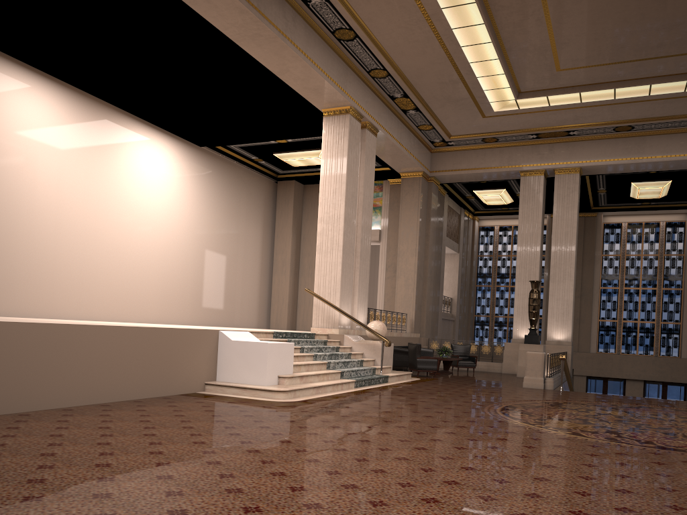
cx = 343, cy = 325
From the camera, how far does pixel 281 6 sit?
10.8 m

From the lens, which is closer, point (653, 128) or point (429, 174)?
point (653, 128)

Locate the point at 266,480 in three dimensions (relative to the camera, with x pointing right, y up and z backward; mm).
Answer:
(-533, -1068, -4066)

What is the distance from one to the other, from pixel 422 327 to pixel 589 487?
1544cm

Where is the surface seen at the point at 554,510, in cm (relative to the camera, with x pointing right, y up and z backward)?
(132, -116, -371)

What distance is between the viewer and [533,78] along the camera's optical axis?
1441 cm

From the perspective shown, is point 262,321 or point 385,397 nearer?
point 385,397

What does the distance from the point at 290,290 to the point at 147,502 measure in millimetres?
17996

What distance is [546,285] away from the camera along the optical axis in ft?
80.7

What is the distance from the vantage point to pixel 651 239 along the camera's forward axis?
23549 mm

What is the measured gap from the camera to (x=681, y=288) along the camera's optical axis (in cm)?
2304

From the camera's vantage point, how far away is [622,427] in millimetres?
7697

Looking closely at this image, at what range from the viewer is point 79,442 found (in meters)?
4.96

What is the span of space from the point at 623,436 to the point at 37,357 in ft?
22.0

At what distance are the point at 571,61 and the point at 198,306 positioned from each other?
470 inches

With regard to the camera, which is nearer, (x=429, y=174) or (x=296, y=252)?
(x=429, y=174)

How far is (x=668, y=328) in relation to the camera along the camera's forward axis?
2321cm

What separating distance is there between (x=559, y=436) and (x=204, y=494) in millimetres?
4458

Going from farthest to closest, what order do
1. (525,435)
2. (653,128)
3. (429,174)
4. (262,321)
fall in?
(262,321), (429,174), (653,128), (525,435)

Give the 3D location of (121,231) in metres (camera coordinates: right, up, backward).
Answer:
(-5.68, 2.41, -15.10)

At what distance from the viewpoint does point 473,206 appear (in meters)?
24.5

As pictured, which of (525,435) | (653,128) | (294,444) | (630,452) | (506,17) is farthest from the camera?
(653,128)

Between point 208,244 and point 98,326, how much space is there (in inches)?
451
